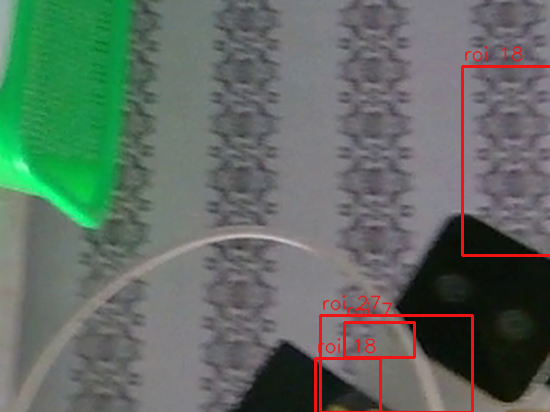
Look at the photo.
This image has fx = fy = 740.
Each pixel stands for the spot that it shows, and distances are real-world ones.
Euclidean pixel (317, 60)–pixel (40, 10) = 30.1 cm
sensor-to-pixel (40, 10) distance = 63.9 cm
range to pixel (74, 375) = 74.1 cm
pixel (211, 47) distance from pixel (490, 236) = 62.5 cm
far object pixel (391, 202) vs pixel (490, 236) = Pixel (391, 202)
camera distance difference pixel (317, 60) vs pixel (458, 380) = 58.1 cm
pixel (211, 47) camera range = 80.3 cm
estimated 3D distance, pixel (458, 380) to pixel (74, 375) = 59.4 cm
